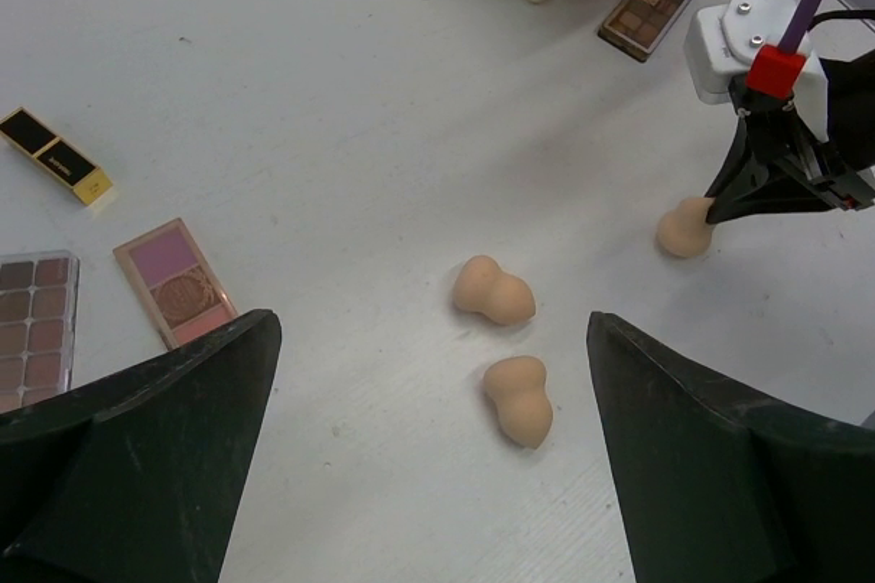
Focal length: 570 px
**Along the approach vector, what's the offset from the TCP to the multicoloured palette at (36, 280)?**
13.0 centimetres

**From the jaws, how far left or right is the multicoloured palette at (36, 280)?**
left by 25.6 centimetres

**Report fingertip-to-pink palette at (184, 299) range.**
26.9 centimetres

